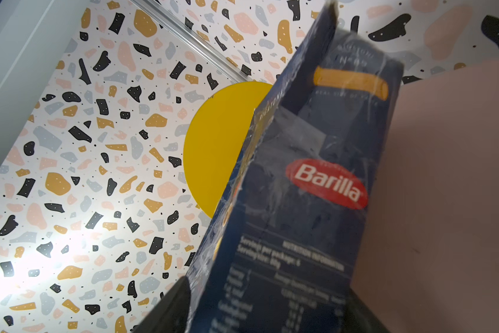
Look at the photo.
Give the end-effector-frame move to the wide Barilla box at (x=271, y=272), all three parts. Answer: From the current fingertip position, the wide Barilla box is reached by moving 0.5 centimeters right, 2.3 centimeters up and 1.1 centimeters back.
